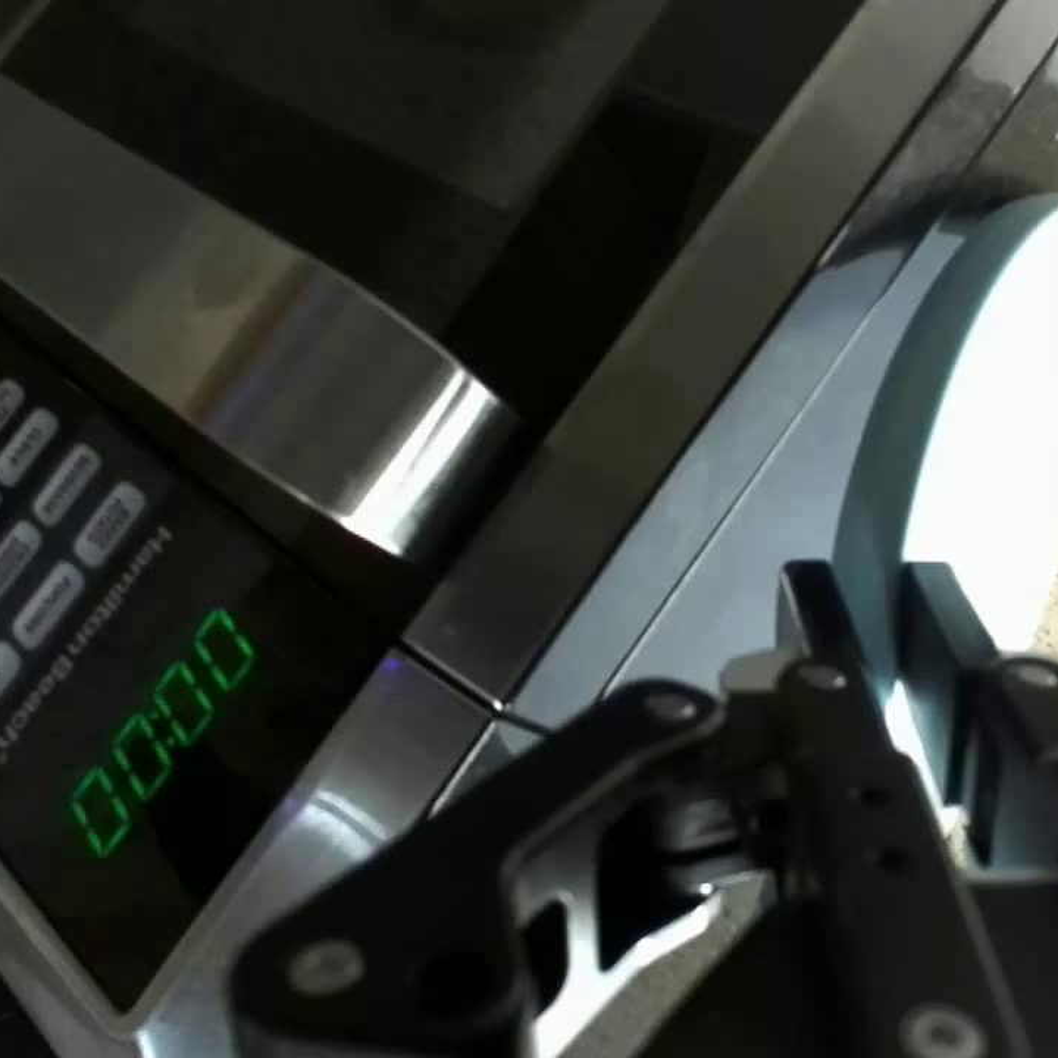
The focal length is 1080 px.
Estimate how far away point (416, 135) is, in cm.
22.3
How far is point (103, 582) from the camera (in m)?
0.202
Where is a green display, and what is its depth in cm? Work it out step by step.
Pixel: (206, 673)
Edges: (82, 835), (237, 630)
Span in the image = sqrt((237 - 82)^2 + (835 - 630)^2) = 257 px
Actual span ≈ 4.3 cm
Distance from the camera = focal length * actual span / span in the image = 1080 * 4.3 / 257 = 18.1 cm
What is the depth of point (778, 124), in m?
0.187
